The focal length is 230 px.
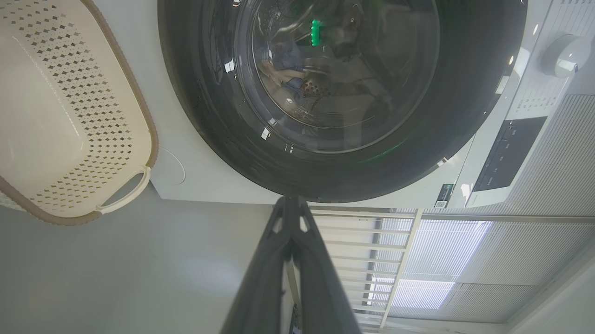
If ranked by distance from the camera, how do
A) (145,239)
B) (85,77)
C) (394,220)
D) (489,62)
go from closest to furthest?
(489,62) → (85,77) → (145,239) → (394,220)

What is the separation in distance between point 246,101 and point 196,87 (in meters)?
0.077

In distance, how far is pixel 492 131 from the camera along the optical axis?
0.328 meters

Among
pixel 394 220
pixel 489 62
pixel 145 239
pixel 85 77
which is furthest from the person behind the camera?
pixel 394 220

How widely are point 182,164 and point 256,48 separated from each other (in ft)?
0.945

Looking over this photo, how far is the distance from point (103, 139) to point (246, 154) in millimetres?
267

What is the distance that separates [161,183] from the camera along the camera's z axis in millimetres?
529

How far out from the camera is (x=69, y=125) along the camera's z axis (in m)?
0.382

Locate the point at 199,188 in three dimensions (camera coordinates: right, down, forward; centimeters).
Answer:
(-22.2, 6.0, 51.6)

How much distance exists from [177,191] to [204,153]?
15.7 cm

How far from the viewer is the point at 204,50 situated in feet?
1.019

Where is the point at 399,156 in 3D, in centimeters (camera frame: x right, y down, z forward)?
(16.2, -0.9, 36.0)

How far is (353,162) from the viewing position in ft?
1.264

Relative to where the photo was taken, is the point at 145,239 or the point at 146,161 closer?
the point at 146,161

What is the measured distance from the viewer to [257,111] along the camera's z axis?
38.9 centimetres

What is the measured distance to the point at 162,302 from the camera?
0.585 m

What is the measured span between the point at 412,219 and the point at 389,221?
14.3cm

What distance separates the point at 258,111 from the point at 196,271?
0.619 metres

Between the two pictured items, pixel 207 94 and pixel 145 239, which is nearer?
pixel 207 94

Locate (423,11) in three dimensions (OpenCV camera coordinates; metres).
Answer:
(0.162, -0.194, 0.283)

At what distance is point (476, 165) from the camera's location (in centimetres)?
36.6

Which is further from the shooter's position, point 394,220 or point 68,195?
point 394,220

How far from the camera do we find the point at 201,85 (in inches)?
13.21
